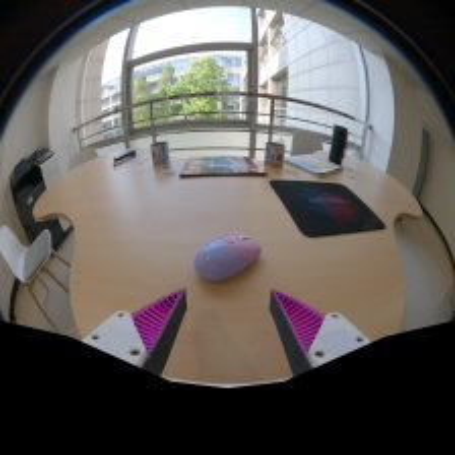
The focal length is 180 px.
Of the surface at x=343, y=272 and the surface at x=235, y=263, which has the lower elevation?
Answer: surface at x=343, y=272
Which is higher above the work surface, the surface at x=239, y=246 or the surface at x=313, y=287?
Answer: surface at x=239, y=246
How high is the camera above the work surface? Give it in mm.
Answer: 203
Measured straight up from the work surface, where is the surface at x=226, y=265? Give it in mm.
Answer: 24
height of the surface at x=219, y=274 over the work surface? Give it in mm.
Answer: 16
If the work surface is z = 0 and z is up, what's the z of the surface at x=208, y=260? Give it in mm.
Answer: 29
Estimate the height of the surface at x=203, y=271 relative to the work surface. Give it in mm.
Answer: 19
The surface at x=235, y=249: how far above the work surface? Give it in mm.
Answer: 34
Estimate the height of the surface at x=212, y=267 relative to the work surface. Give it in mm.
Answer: 24
